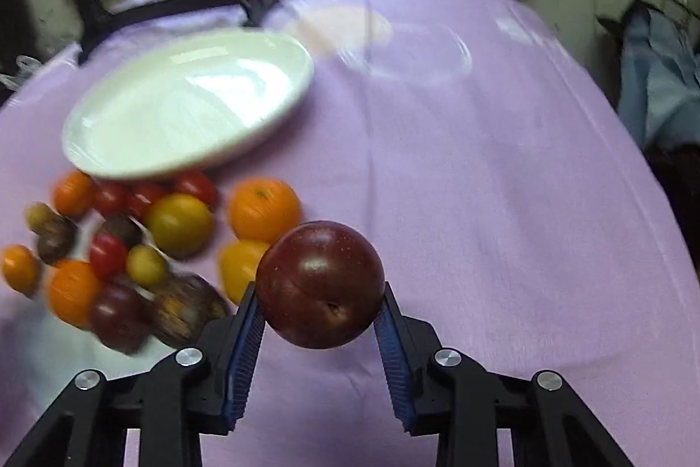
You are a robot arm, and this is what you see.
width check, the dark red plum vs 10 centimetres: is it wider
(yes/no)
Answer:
No.
